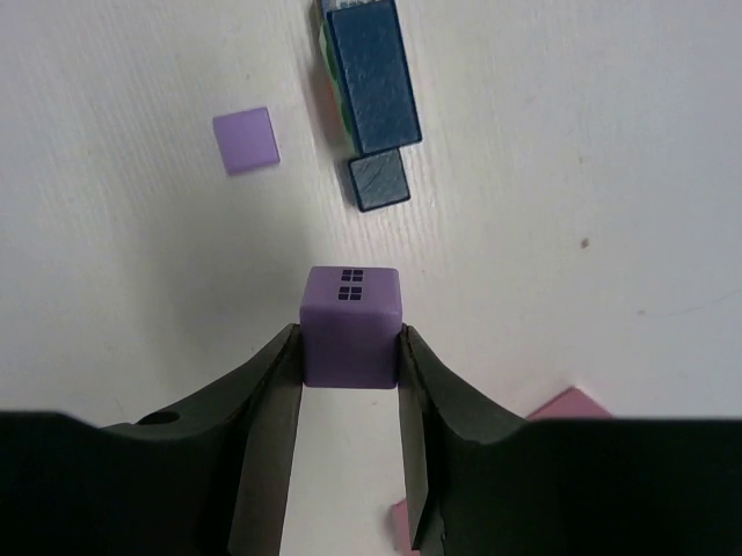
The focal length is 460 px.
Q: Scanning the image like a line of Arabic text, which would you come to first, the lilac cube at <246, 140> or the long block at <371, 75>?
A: the long block
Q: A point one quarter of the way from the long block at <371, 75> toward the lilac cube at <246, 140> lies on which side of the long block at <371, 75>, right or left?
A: left
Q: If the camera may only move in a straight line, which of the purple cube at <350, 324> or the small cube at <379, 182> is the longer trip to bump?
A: the small cube
